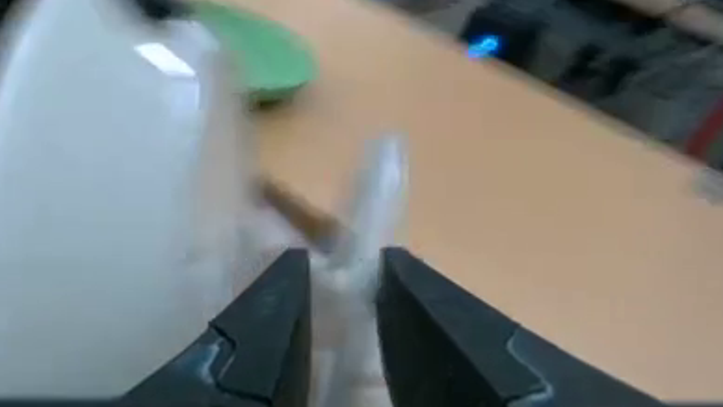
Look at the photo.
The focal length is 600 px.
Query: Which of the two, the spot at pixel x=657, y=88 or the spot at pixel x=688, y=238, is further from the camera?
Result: The spot at pixel x=657, y=88.
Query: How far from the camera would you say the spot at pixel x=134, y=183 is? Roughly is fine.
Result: 4 in.
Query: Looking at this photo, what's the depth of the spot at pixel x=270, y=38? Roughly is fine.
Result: 31 in.
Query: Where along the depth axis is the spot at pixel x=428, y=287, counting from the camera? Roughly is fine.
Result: 3 in.
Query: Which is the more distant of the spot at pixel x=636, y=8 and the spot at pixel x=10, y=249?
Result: The spot at pixel x=636, y=8.
